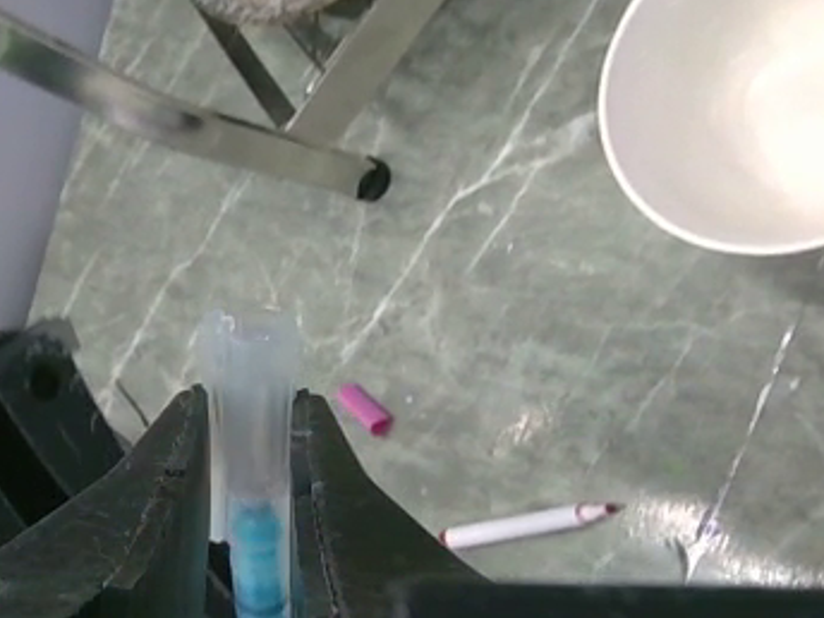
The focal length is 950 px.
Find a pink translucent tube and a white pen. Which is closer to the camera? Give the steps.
Pink translucent tube: pixel (365, 408), depth ≈ 47.2 cm
White pen: pixel (583, 516), depth ≈ 38.8 cm
Compare the depths: 38.8 < 47.2
Answer: white pen
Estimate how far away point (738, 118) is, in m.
0.35
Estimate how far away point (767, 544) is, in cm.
34.2
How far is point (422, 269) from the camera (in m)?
0.46
